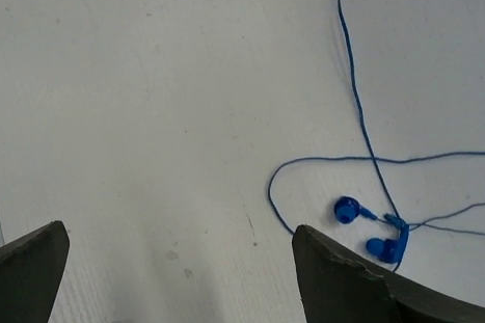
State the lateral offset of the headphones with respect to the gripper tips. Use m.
right by 0.128 m
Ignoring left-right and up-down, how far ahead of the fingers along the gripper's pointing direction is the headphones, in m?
0.054 m
